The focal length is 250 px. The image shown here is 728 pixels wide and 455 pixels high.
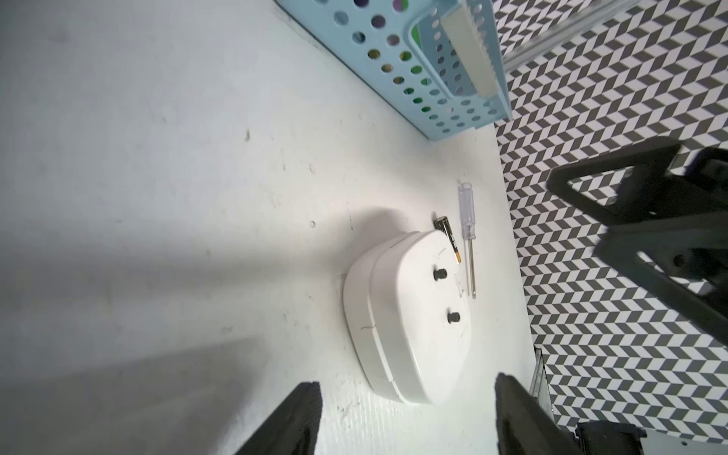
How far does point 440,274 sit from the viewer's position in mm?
172

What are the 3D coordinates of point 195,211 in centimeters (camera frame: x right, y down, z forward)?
(-7.0, -1.0, 9.4)

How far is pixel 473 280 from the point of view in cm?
33.7

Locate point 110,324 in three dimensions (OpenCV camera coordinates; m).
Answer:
(-0.078, 0.022, 0.073)

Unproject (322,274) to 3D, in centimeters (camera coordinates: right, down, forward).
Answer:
(-3.3, 1.7, 13.9)

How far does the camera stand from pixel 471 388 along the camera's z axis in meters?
0.28

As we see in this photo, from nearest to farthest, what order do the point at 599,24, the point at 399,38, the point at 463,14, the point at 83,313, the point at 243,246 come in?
the point at 83,313, the point at 243,246, the point at 463,14, the point at 399,38, the point at 599,24

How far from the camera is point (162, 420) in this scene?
0.255 feet

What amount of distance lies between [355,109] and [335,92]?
0.02 m

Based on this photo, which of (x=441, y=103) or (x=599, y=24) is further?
(x=599, y=24)

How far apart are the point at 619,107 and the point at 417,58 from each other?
66.8cm

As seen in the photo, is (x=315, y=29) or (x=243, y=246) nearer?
(x=243, y=246)

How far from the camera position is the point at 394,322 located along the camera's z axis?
13.5 centimetres

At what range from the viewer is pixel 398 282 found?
0.449 ft

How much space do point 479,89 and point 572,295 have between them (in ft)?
2.08

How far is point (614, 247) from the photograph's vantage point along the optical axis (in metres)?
0.14

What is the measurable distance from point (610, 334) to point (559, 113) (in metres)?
0.51

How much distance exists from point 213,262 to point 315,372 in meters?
0.07

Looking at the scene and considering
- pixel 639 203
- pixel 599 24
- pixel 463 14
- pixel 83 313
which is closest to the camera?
pixel 83 313

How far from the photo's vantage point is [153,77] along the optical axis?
9.1 centimetres

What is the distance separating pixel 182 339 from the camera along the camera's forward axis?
85 millimetres

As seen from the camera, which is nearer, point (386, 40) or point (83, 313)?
point (83, 313)

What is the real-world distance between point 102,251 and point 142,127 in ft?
0.13
